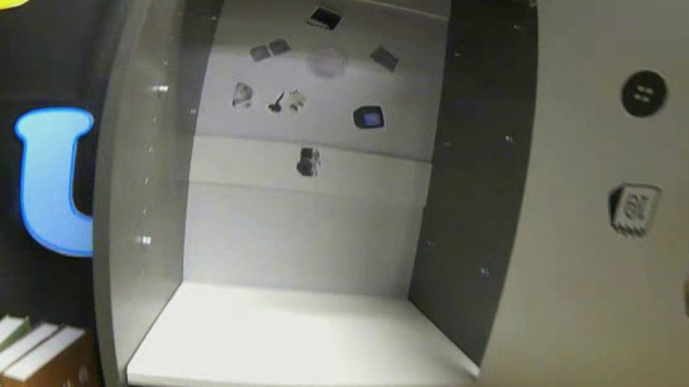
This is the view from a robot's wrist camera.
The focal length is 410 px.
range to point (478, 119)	19.2 inches.
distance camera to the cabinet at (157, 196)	15.6 inches.
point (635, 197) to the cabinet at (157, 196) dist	16.8 inches.
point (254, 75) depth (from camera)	22.9 inches.
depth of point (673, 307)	6.7 inches.
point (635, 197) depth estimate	8.7 inches.
